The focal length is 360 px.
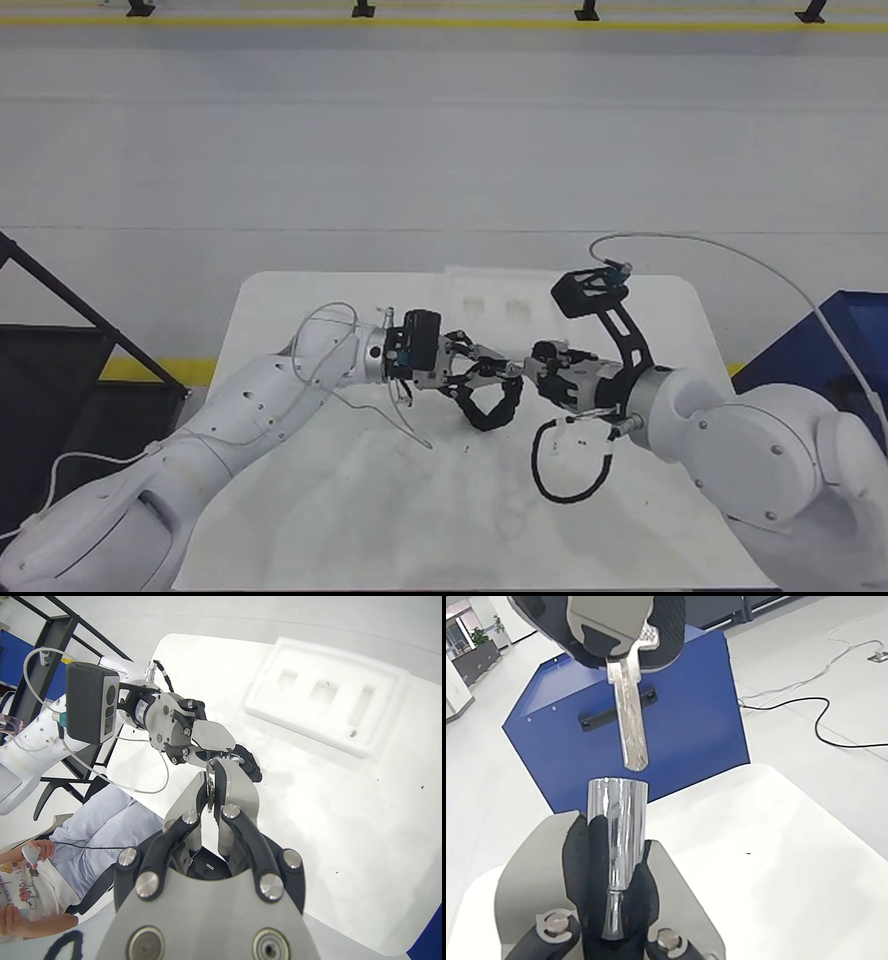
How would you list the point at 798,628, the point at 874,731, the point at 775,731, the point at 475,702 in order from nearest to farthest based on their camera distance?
1. the point at 874,731
2. the point at 775,731
3. the point at 798,628
4. the point at 475,702

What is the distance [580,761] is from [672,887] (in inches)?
23.53

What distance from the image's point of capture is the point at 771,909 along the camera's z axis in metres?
0.40

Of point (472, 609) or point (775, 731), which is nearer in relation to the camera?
point (775, 731)

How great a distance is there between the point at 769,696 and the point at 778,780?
2040 mm

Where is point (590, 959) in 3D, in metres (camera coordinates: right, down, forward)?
(-0.022, 0.053, 0.098)

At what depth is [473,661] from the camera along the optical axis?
7.04 meters

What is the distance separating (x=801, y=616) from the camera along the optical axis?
3785 mm

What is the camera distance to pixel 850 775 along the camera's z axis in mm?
1589

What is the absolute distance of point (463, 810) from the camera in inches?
101.99

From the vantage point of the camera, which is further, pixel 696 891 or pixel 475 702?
pixel 475 702

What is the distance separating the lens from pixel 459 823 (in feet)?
7.93

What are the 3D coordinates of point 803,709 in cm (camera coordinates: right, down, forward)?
(75.5, -36.9, 222.7)

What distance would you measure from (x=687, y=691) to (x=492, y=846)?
1.77 meters

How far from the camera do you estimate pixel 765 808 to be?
551mm

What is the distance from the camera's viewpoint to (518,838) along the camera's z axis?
1.97 metres

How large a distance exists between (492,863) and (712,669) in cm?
168.2

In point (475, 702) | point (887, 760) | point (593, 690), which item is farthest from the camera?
point (475, 702)

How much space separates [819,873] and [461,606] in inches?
332.63

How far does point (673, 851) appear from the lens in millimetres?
531

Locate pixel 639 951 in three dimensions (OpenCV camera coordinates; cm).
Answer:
(-0.8, 5.1, 10.0)

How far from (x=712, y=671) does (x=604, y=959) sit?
0.61m

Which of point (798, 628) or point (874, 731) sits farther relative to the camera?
point (798, 628)
